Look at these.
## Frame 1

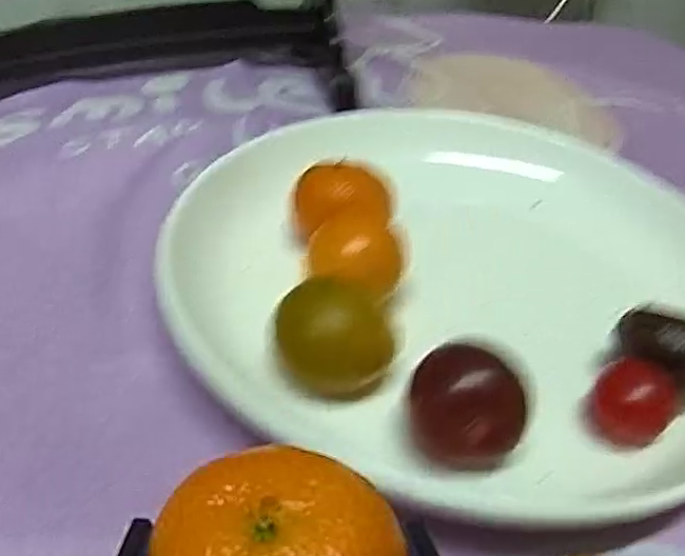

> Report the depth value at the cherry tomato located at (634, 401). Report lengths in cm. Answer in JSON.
{"estimate_cm": 19.5}
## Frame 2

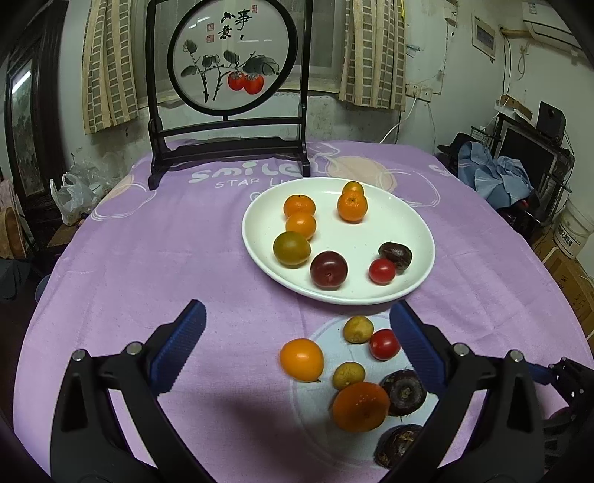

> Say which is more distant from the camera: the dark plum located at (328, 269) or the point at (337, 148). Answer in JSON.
{"estimate": "point at (337, 148)"}
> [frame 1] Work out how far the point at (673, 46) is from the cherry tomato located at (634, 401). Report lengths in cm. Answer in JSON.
{"estimate_cm": 58.9}
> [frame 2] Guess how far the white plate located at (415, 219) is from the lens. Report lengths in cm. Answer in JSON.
{"estimate_cm": 31.2}
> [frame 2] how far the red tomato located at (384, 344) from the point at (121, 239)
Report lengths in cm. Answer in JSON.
{"estimate_cm": 37.4}
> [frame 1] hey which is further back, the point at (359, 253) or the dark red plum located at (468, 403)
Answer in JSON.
{"estimate": "point at (359, 253)"}
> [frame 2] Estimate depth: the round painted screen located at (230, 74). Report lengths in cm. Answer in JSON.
{"estimate_cm": 36.7}
